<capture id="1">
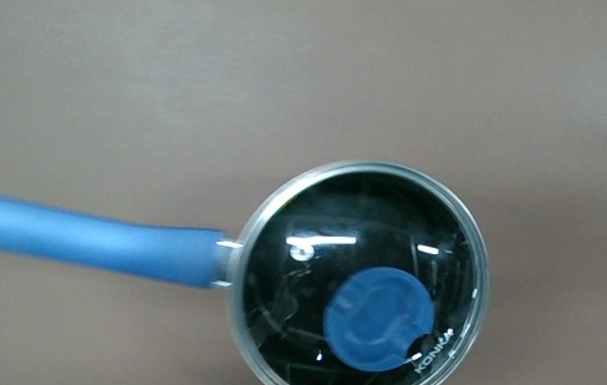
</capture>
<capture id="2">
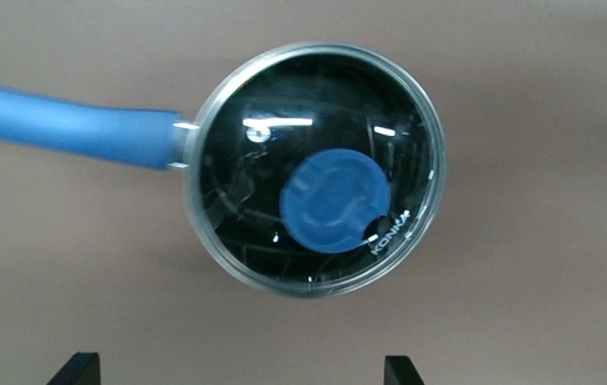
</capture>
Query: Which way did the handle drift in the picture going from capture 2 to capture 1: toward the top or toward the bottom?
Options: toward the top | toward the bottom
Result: toward the bottom
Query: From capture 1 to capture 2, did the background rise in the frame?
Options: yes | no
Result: yes
